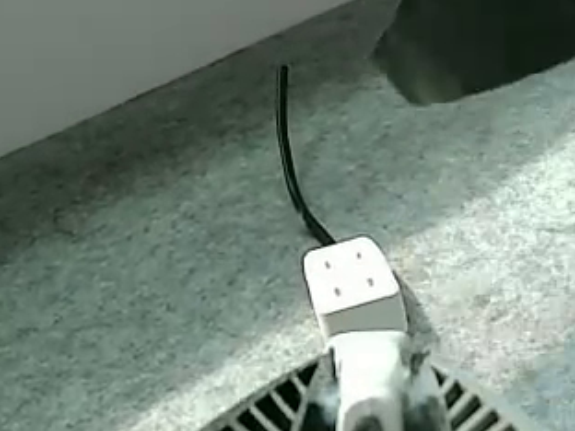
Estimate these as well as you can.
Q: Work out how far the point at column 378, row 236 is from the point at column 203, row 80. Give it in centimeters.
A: 20.9 cm
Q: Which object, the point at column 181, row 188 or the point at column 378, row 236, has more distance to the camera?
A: the point at column 181, row 188
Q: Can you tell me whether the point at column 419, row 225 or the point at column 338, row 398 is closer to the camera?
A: the point at column 338, row 398
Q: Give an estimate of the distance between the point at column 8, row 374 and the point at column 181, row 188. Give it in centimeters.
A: 12.6 cm
